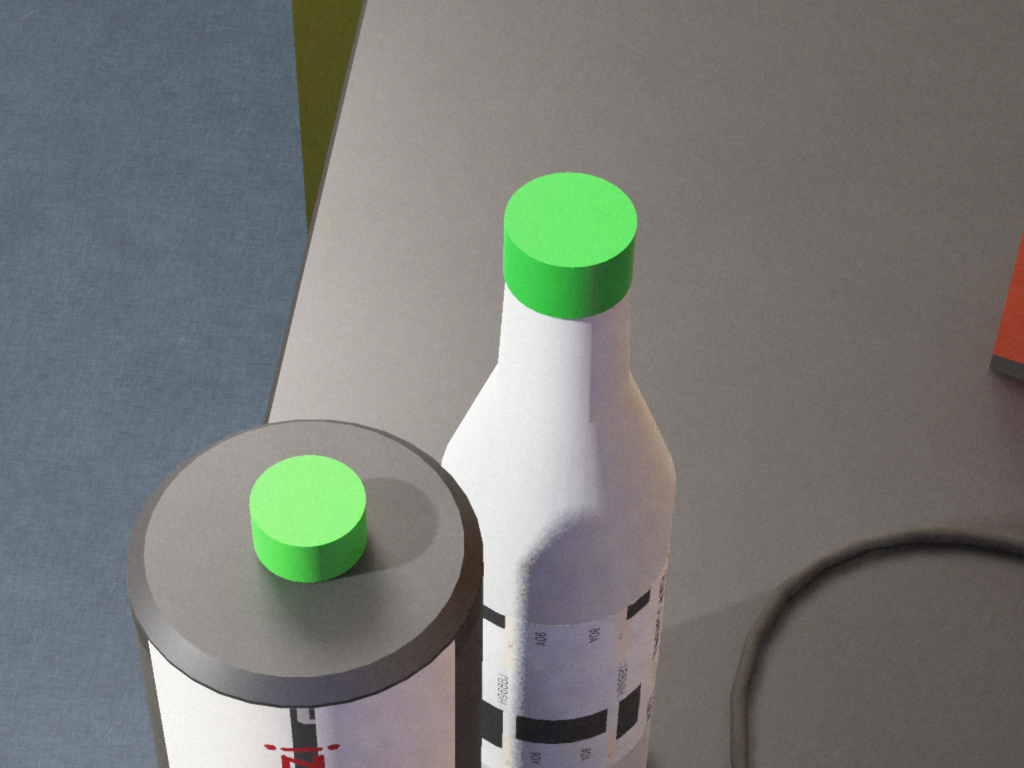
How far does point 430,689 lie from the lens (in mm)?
497

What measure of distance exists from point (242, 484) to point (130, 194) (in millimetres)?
1562

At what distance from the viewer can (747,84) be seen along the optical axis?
36.33 inches

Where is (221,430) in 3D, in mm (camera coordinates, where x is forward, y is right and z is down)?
(1877, -224, 36)

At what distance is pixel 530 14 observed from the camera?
3.107 feet

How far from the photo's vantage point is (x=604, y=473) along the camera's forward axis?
590 millimetres

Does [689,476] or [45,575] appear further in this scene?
[45,575]

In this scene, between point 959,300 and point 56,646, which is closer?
point 959,300

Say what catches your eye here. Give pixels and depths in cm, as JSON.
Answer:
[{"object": "cap", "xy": [309, 518], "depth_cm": 49.1}]

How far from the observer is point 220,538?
19.82 inches

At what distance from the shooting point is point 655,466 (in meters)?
0.605

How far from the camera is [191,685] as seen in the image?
0.488 metres

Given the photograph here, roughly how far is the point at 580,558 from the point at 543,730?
0.076 m

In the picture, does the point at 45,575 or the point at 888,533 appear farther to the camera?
the point at 45,575

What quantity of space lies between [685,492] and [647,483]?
0.635 ft

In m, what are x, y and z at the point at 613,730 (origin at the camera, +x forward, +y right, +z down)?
(0.665, 0.028, 0.094)

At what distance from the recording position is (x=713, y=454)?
80.4 centimetres

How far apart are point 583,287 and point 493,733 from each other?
0.550 ft
